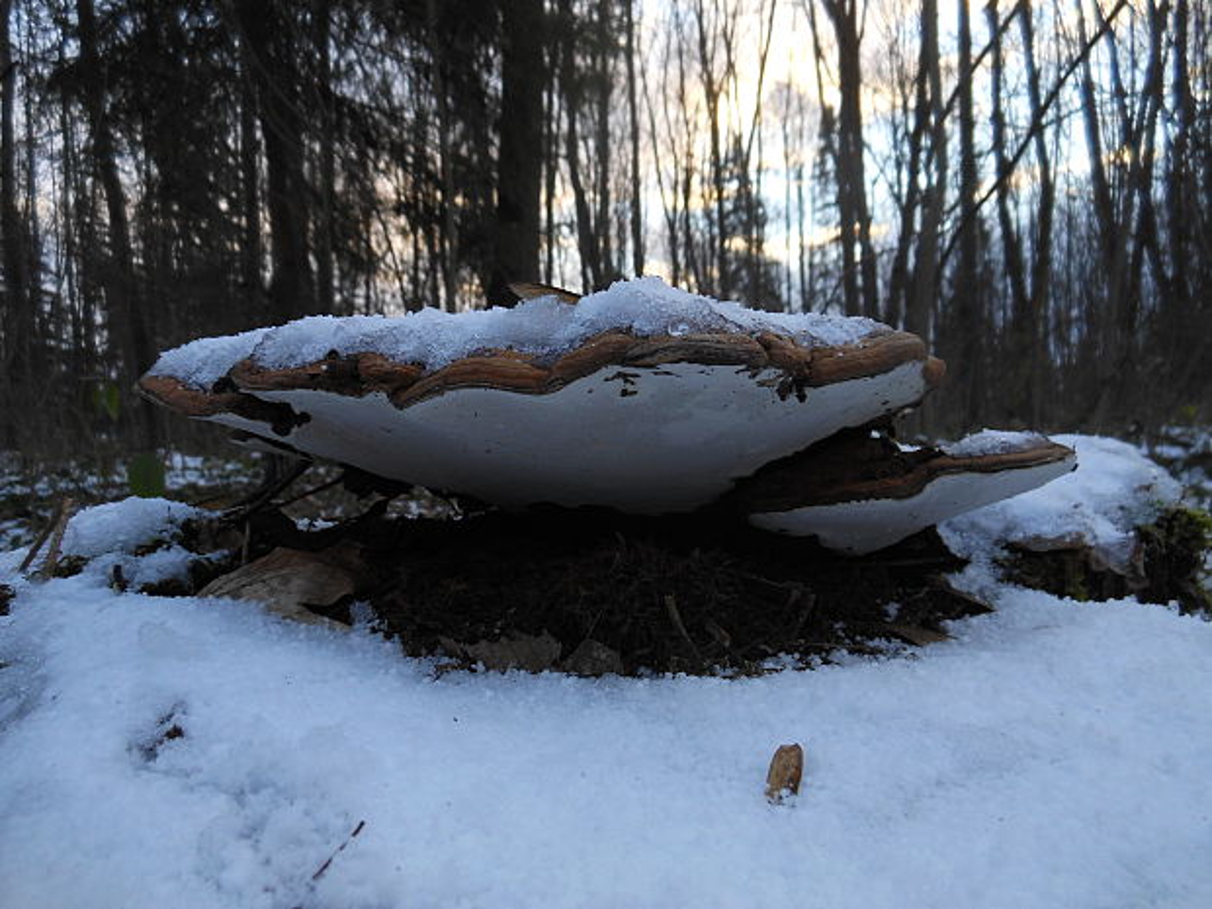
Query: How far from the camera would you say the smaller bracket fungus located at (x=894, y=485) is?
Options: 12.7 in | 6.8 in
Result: 12.7 in
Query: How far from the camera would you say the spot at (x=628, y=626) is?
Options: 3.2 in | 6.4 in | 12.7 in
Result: 12.7 in
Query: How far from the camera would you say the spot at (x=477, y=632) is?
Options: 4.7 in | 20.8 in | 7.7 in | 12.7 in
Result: 12.7 in
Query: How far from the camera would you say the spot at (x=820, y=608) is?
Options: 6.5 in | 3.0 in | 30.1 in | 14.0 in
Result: 14.0 in
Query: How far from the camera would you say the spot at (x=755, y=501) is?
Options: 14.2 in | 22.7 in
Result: 14.2 in
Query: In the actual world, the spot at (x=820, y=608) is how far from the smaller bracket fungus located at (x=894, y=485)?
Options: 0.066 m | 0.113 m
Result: 0.066 m
